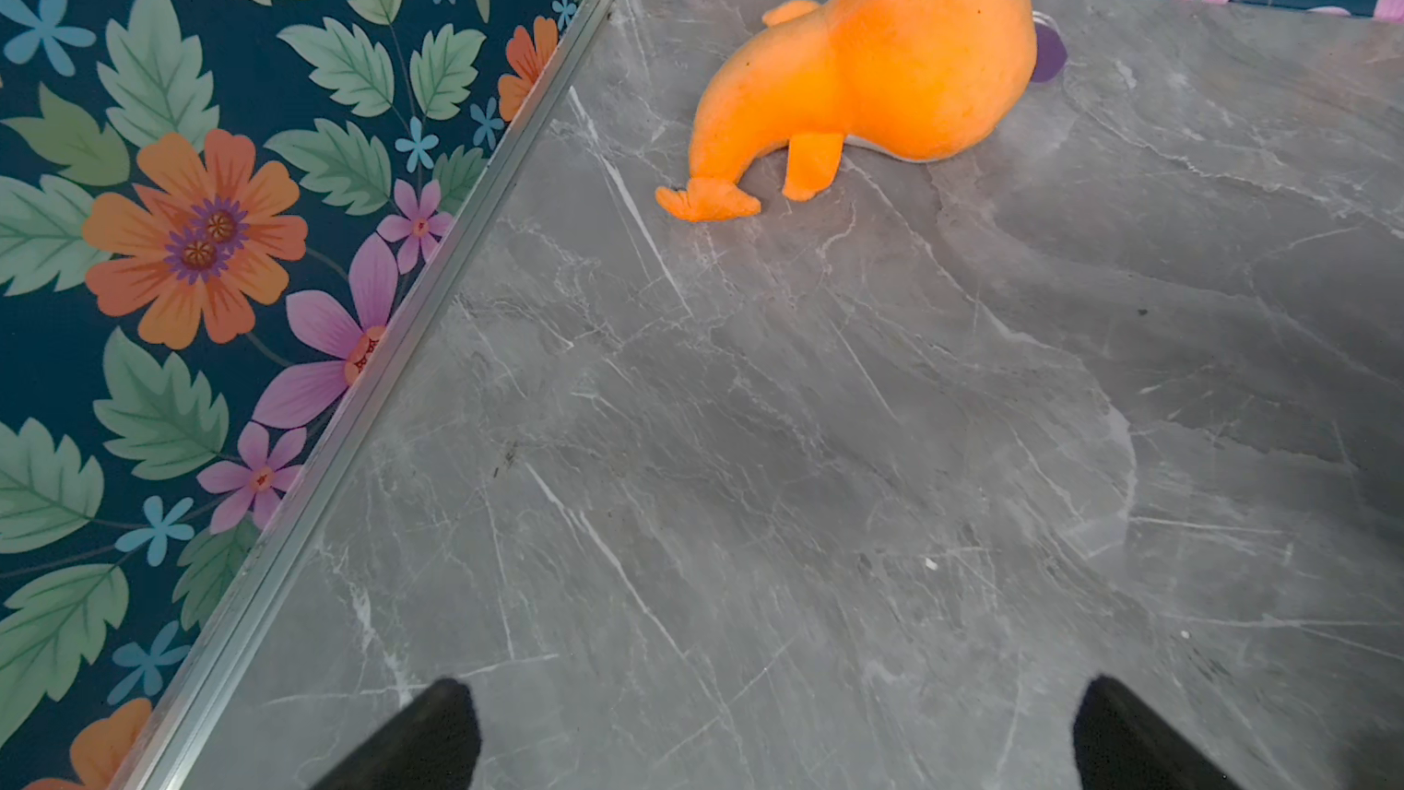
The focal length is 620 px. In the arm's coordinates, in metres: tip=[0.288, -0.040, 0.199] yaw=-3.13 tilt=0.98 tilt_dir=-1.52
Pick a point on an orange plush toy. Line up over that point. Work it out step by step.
Orange plush toy: at (898, 68)
Going straight down, the gripper lands at: (811, 722)
Gap right in the image ≈ 0.052 m
Gap up in the image ≈ 0.276 m
Image right, in the arm's axes = (cos(yaw), sin(yaw)) = (cos(-3.13), sin(-3.13)) = (-1.000, -0.012)
Image up, in the arm's axes = (-sin(yaw), cos(yaw)) = (0.012, -1.000)
Move = gap right × image right + gap up × image up = 0.052 × (-1.000, -0.012) + 0.276 × (0.012, -1.000) = (-0.049, -0.277) m
Goal = tip + move = (0.288, -0.040) + (-0.049, -0.277) = (0.239, -0.317) m
Length of the move = √((-0.049)² + (-0.277)²) = 0.281 m
Lined up before the move (within 0.02 m)? 0.281 ≥ 0.02, so no
